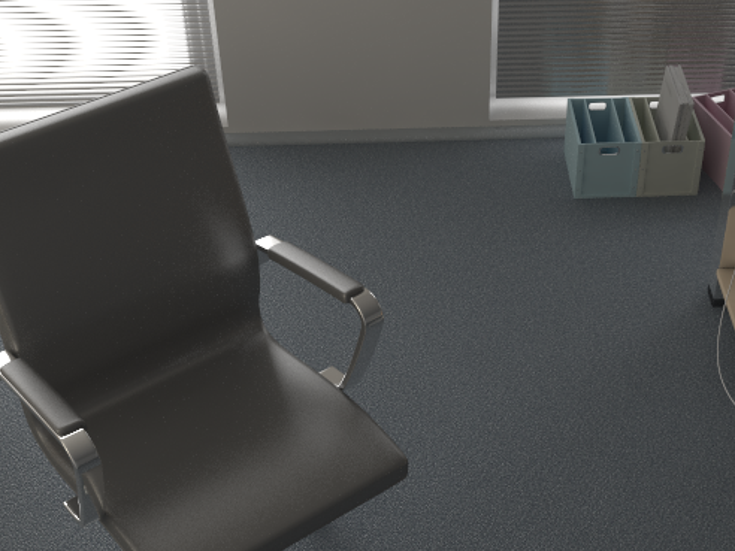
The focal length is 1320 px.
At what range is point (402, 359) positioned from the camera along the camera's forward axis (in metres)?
3.36

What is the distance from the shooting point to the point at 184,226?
8.18 ft

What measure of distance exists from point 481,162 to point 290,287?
788 mm

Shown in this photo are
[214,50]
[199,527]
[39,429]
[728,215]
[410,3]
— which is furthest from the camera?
[214,50]

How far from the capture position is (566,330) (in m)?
3.42

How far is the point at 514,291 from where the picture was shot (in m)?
3.54

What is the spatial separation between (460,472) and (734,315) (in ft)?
2.62

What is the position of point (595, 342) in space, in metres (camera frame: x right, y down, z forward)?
(0.59, 0.17, 3.38)

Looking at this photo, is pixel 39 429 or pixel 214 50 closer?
pixel 39 429

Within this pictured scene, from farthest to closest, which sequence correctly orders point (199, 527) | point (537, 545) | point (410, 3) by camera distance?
point (410, 3) > point (537, 545) > point (199, 527)

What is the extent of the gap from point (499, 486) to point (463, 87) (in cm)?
145

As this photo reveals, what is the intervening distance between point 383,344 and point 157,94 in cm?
119

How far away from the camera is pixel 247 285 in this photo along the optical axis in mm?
2629

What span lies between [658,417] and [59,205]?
1.54 metres

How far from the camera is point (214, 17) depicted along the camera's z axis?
158 inches

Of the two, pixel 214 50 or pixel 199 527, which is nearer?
pixel 199 527

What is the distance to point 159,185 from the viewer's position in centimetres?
245

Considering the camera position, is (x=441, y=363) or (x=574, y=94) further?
(x=574, y=94)

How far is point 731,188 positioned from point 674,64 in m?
0.94

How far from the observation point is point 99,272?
2425mm

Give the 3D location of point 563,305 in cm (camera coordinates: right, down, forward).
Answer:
(52, 8, 350)

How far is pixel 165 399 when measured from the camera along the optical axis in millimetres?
2587

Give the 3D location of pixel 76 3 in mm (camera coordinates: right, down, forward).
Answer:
(-831, -784, 3911)
